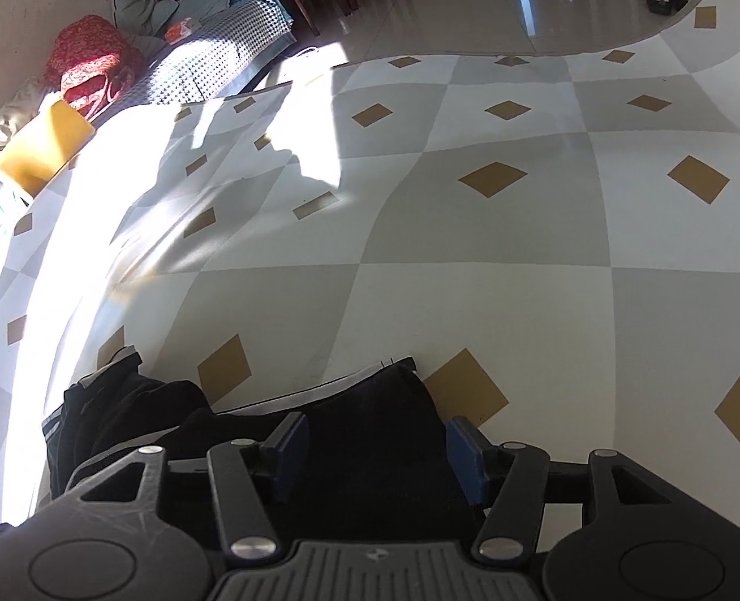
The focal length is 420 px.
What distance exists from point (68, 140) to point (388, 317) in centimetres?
95.4

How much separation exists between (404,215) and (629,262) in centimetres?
16.7

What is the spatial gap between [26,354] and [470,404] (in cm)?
61.8

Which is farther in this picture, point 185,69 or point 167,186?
point 185,69

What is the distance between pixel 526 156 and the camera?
322 millimetres

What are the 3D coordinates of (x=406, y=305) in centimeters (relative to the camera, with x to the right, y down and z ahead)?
(2.3, 0.3, 26.4)

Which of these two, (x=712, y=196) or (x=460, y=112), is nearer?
(x=712, y=196)

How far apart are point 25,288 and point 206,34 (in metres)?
1.281

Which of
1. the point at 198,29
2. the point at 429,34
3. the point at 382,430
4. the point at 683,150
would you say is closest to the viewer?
the point at 382,430

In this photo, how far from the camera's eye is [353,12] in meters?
2.082

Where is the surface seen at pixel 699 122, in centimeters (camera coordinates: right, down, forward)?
(33.1, -18.7, 30.2)

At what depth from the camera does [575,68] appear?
48.2cm

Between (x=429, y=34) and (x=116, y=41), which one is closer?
(x=116, y=41)

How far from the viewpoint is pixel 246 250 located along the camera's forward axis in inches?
14.43

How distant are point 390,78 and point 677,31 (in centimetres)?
45.4

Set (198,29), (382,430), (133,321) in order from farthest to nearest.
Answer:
(198,29) > (133,321) > (382,430)

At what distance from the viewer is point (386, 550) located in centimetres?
5.4

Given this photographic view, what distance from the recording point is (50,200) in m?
0.638

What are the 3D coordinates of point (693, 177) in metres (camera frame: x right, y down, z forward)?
(0.243, -0.098, 0.241)

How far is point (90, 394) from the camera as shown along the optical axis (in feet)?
0.774

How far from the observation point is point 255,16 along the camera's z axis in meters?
1.526

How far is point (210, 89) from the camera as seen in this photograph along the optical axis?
129.0 cm

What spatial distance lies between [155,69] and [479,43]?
1.178 metres
